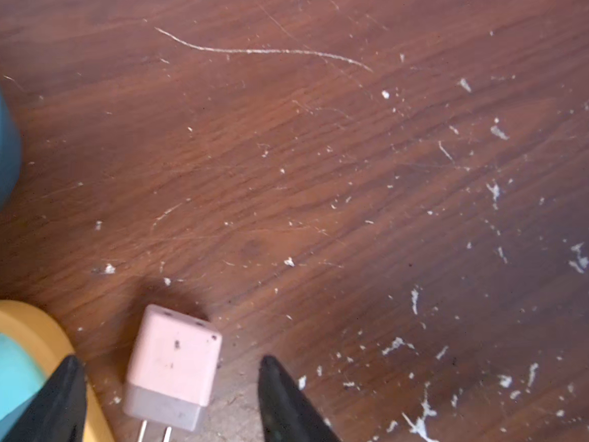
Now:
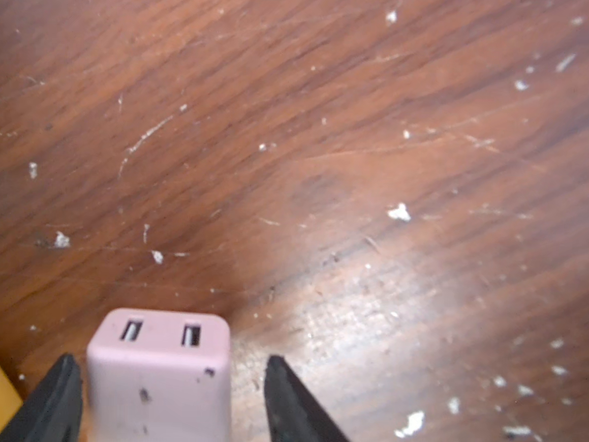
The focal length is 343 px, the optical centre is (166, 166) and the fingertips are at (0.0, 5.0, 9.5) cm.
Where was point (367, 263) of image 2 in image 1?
[275, 288]
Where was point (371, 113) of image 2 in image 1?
[275, 212]
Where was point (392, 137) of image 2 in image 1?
[284, 224]
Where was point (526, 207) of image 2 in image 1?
[340, 262]
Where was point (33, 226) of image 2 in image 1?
[92, 259]
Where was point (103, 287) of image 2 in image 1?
[132, 300]
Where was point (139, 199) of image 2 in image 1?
[160, 246]
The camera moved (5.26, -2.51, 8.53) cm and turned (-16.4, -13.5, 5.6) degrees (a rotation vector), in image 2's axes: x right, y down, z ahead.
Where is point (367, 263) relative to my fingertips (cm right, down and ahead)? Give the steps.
Match in image 1: (275, 288)
Lens distortion: small, but non-square pixels can throw off triangulation
Depth ≈ 10.1 cm
Right of the camera ≈ 5.9 cm
Down from the camera ≈ 2.6 cm
Offset = (right, down, depth) − fingertips = (5.9, 2.6, 10.1) − (0.0, 5.0, 9.5) = (5.9, -2.4, 0.6) cm
If I closed now, would that point be between the fingertips? no
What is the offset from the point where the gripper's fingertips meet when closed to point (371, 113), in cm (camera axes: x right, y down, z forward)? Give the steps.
Match in image 1: (275, 212)
Lens distortion: small, but non-square pixels can throw off triangulation
Depth ≈ 9.7 cm
Right of the camera = (x − centre x) × depth ÷ focal length = (371 − 166) × 9.7 ÷ 343 = 5.8 cm
Down from the camera = (y − centre y) × depth ÷ focal length = (113 − 166) × 9.7 ÷ 343 = -1.5 cm
Offset = (right, down, depth) − fingertips = (5.8, -1.5, 9.7) − (0.0, 5.0, 9.5) = (5.8, -6.5, 0.2) cm
If I closed now, would that point be between the fingertips? no
